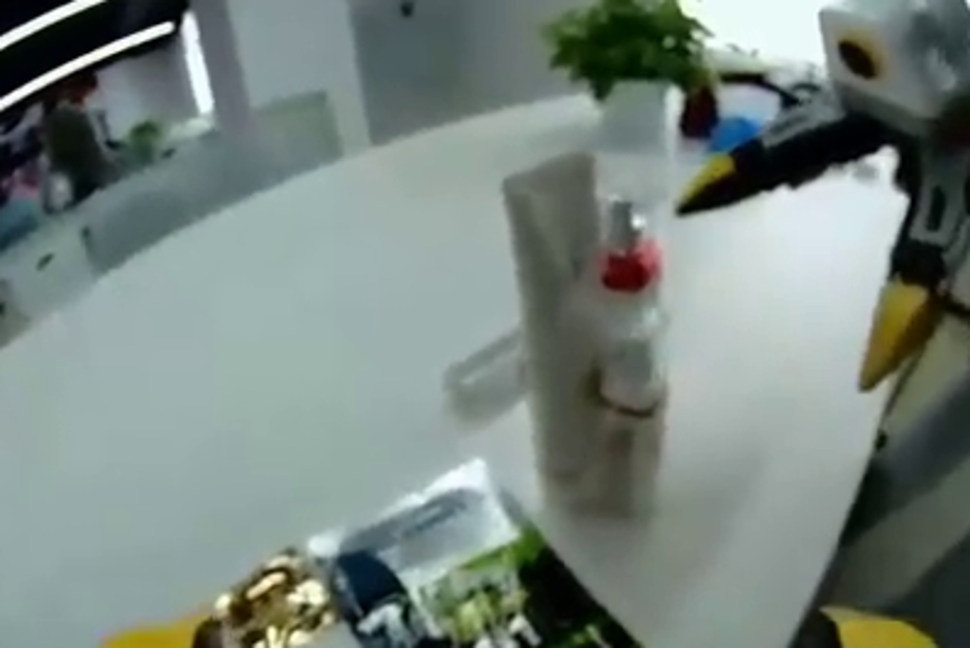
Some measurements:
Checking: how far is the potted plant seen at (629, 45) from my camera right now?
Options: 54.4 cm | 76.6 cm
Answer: 76.6 cm
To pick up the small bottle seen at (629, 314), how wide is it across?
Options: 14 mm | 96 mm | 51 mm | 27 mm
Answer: 27 mm
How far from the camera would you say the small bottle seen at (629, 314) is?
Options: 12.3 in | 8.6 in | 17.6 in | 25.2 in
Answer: 8.6 in
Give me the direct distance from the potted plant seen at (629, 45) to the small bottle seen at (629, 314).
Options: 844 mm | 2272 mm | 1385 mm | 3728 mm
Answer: 844 mm
